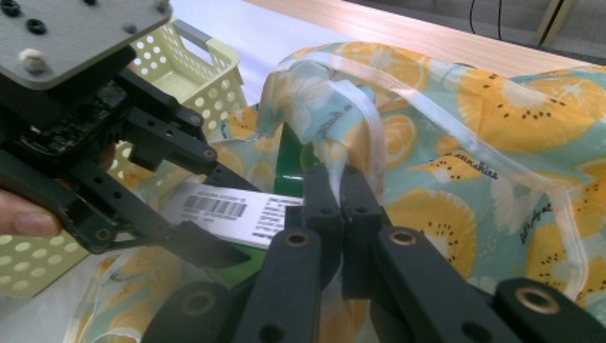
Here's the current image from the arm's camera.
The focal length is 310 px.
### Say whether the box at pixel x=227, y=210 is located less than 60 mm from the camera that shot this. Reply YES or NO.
NO.

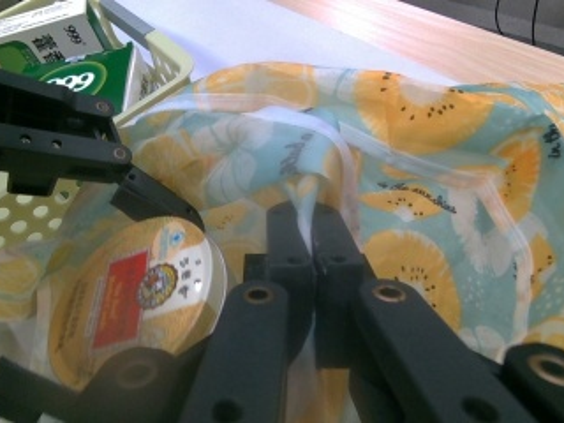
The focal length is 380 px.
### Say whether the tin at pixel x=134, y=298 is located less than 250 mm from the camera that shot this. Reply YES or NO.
YES.

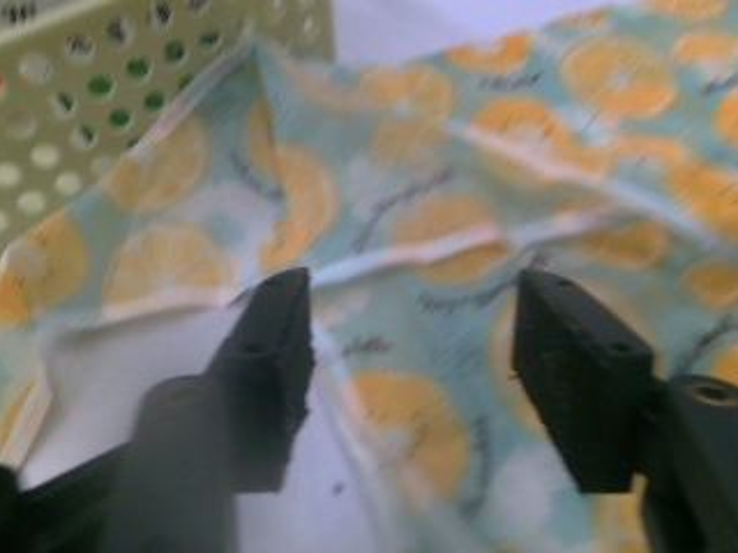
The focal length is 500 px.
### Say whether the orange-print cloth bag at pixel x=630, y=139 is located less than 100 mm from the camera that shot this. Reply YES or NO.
NO.

